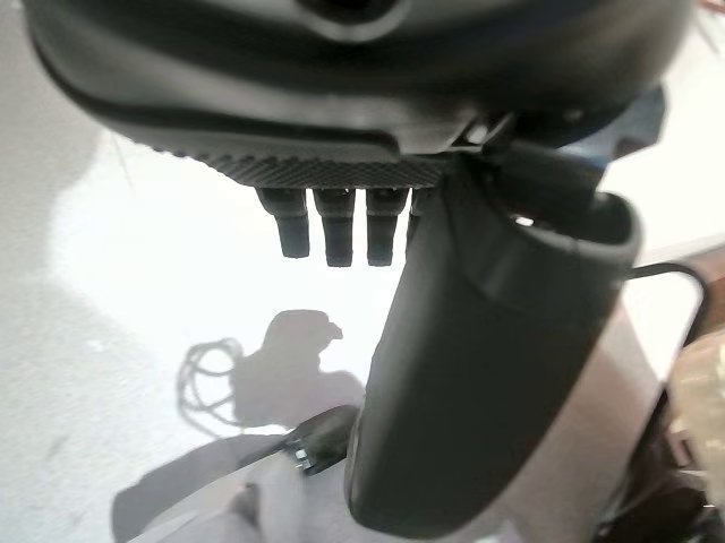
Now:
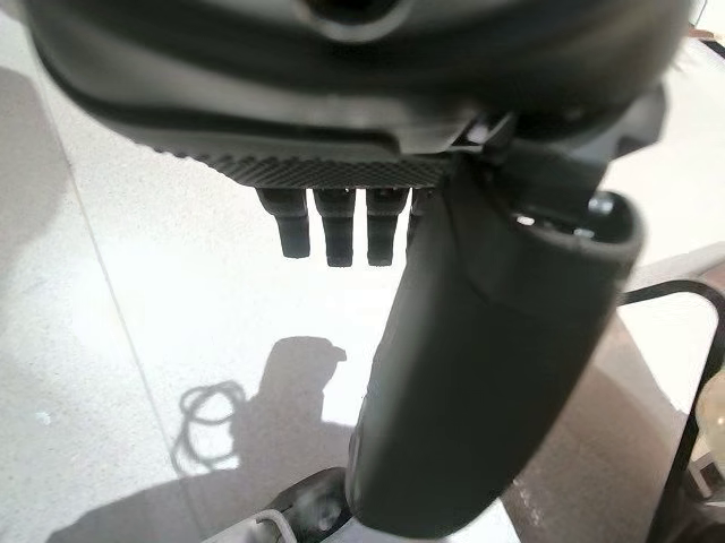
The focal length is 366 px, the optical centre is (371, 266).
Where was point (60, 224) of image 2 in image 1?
[103, 172]
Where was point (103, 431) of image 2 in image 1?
[148, 361]
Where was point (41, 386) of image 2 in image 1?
[92, 318]
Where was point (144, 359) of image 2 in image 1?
[182, 301]
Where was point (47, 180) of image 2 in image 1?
[89, 128]
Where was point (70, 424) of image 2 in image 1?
[119, 353]
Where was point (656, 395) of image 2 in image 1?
[646, 369]
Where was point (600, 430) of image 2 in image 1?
[590, 395]
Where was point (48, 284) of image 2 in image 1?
[94, 227]
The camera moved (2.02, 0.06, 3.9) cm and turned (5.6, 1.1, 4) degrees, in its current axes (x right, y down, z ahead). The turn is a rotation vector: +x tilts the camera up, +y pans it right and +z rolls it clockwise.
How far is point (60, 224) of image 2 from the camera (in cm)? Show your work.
In image 1: (103, 172)
Lens distortion: small
Corrected for the turn = (103, 172) rotated by (-5.6, -1.1, -4) degrees = (92, 227)
Parallax in x = 92 - 60 = 32 px
Pixels from centre = 92 - 371 = -279 px
Depth = (focal length · move right - pixels from centre · move ahead) / parallax = (366 · 2.02 - (-279) · 3.9) / 32 = (739.32 - (-1088.1)) / 32 = 1827.42 / 32 = 57.1 cm
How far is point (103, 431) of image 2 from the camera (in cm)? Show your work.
In image 1: (148, 361)
Lens distortion: small
Corrected for the turn = (148, 361) rotated by (-5.6, -1.1, -4) degrees = (139, 418)
Parallax in x = 139 - 103 = 36 px
Pixels from centre = 139 - 371 = -232 px
Depth = (focal length · move right - pixels from centre · move ahead) / parallax = (366 · 2.02 - (-232) · 3.9) / 36 = (739.32 - (-904.8)) / 36 = 1644.12 / 36 = 45.7 cm
